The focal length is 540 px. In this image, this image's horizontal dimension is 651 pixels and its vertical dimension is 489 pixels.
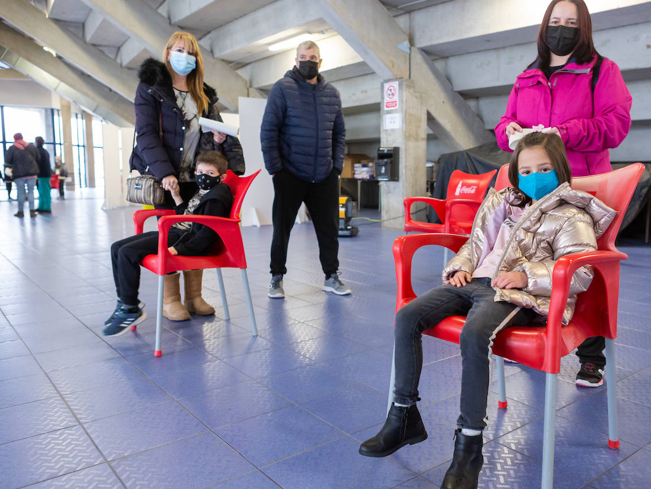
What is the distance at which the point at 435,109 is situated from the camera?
7694mm

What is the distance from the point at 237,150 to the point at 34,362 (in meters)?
1.36

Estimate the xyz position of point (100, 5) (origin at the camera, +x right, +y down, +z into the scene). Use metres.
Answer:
(-3.14, -3.32, 7.61)

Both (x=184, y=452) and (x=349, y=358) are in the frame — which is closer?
(x=184, y=452)

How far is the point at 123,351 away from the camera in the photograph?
2407 millimetres

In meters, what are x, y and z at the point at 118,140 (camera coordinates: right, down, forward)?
(-4.22, -2.12, 11.15)

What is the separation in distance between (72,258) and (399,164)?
14.2 feet

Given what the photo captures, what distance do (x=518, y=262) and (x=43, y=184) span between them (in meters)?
10.1

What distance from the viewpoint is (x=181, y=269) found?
244cm

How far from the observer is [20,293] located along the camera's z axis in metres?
3.55

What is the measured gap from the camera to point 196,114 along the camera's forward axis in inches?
109

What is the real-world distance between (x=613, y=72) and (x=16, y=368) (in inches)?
99.0

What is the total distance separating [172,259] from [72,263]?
2.69 metres

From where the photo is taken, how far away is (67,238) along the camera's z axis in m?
6.35

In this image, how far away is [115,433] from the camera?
165cm

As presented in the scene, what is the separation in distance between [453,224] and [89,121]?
21962mm

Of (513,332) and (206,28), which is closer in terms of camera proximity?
(513,332)

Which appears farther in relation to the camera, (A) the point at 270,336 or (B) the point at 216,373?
(A) the point at 270,336

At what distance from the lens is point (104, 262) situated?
4.70 m

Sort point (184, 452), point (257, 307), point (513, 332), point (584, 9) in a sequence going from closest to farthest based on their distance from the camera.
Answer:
point (513, 332) < point (184, 452) < point (584, 9) < point (257, 307)

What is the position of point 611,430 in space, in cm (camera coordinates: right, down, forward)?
(82, 54, 152)

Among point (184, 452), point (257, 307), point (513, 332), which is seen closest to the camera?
point (513, 332)

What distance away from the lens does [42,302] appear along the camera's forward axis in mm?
3288
